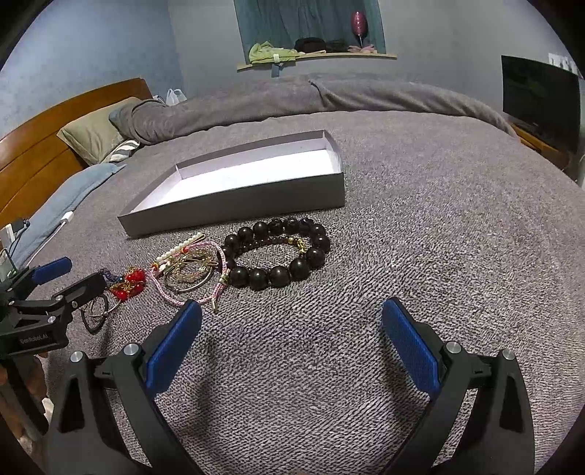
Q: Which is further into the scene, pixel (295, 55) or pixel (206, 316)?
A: pixel (295, 55)
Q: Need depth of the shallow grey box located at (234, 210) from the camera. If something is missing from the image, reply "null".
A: 8.7 in
